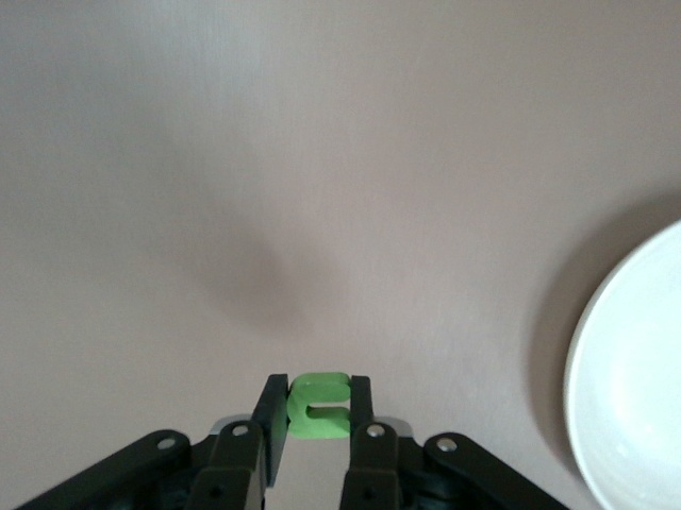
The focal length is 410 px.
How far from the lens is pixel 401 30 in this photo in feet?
0.699

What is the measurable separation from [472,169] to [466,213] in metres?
0.024

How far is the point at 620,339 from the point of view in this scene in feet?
0.758

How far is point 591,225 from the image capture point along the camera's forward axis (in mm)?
230

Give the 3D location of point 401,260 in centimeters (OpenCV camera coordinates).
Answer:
(3.1, 0.1, 22.5)

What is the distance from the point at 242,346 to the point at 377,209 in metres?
0.104

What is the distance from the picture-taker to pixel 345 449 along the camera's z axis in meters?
0.234

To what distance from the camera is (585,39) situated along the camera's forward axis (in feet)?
0.721

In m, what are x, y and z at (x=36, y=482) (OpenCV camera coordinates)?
(-0.167, 0.122, 0.223)

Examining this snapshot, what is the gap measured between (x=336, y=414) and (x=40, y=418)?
0.175 meters

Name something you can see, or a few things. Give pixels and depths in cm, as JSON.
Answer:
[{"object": "cream plate", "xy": [627, 372], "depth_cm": 23.7}, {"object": "small green letter", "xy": [301, 400], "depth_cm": 15.4}]

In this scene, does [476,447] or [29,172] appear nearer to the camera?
[476,447]

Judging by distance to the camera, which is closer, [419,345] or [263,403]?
[263,403]

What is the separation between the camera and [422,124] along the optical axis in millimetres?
218

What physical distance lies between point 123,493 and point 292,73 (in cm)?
19.2

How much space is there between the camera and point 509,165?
22.4 cm

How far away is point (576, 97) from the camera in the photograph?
0.222 meters

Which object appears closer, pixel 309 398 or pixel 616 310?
pixel 309 398
